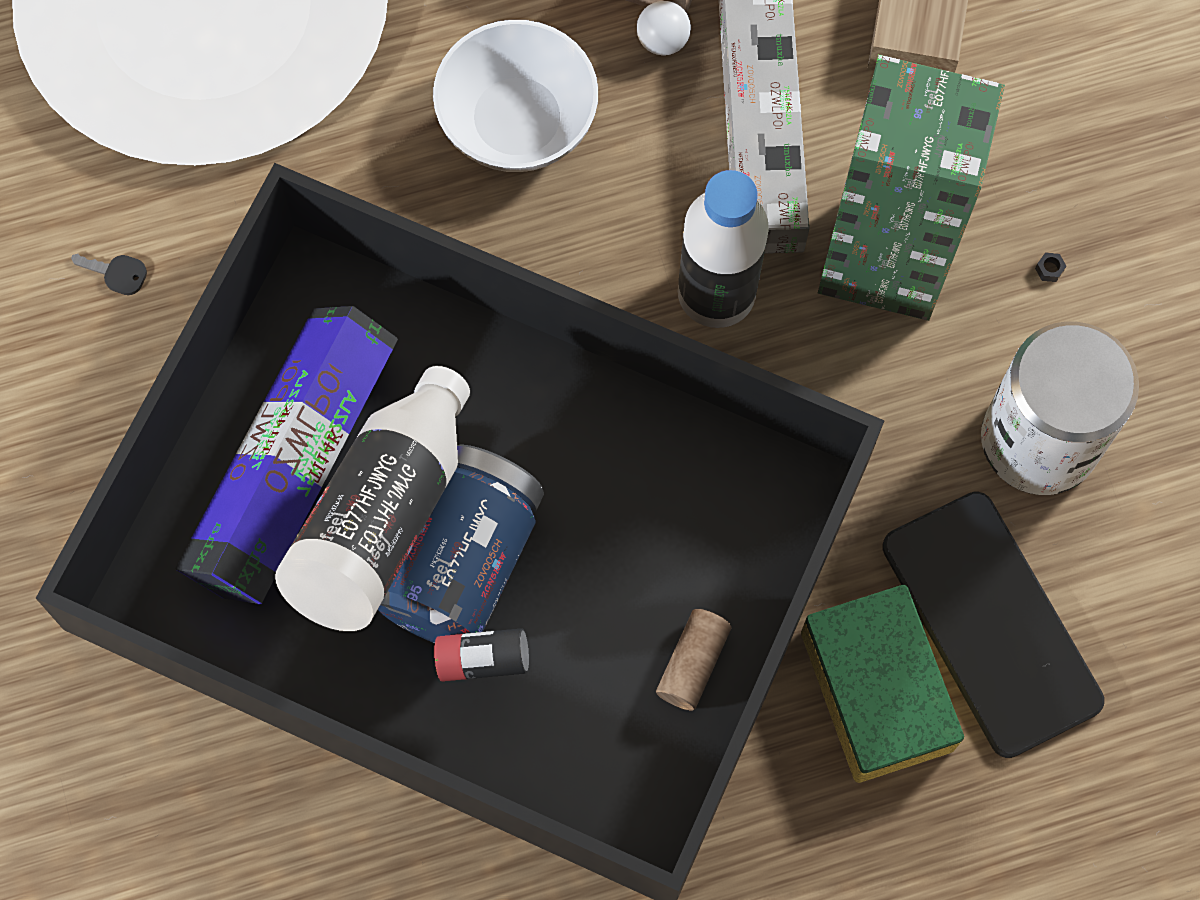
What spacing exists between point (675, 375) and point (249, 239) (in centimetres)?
27.1

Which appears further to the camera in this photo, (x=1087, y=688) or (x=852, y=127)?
(x=852, y=127)

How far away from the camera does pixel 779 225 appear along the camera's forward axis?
141.5 centimetres

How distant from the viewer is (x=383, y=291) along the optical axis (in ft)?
4.713

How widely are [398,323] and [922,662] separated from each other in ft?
1.272

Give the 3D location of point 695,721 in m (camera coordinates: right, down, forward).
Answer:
(0.057, 0.161, 1.351)

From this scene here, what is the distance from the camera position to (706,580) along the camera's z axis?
1379 mm

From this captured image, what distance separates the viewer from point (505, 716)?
4.433 feet

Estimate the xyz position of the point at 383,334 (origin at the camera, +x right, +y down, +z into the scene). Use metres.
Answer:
(-0.131, -0.070, 1.382)

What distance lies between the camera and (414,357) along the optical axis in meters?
1.423

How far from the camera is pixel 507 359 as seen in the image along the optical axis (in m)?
1.423

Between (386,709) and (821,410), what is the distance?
31.2 cm

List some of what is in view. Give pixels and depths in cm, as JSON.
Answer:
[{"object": "box", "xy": [910, 186], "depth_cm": 127.0}, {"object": "can", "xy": [1059, 407], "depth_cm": 130.2}]

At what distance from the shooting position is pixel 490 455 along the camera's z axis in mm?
1334

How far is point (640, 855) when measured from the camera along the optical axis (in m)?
1.326

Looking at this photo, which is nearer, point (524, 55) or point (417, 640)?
point (417, 640)

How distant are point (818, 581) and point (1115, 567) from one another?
0.181m
